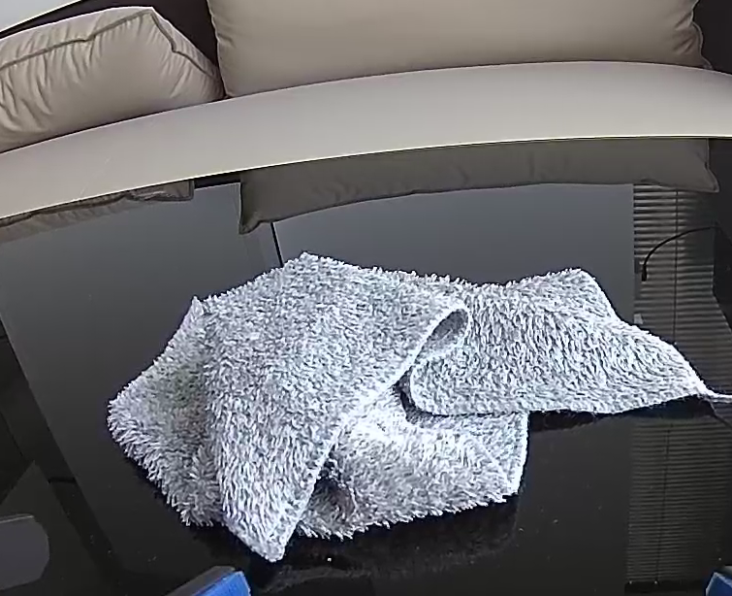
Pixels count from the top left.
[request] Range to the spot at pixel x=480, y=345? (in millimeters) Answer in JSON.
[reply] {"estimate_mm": 277}
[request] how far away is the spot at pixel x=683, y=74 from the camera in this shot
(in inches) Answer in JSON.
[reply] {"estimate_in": 40.4}
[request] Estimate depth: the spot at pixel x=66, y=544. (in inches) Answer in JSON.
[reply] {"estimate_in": 9.4}
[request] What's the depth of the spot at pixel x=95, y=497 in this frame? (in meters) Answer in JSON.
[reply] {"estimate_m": 0.261}
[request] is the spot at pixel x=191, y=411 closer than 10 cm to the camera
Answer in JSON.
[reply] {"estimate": false}
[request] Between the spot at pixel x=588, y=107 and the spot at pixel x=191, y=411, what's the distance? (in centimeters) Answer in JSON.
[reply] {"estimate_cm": 72.0}
